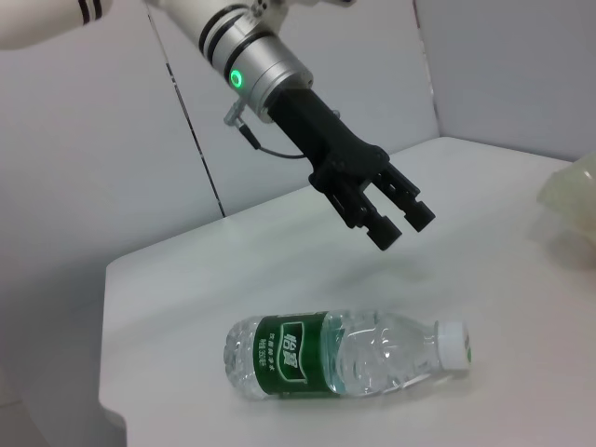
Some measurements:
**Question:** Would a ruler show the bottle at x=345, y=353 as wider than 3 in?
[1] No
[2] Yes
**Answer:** [1] No

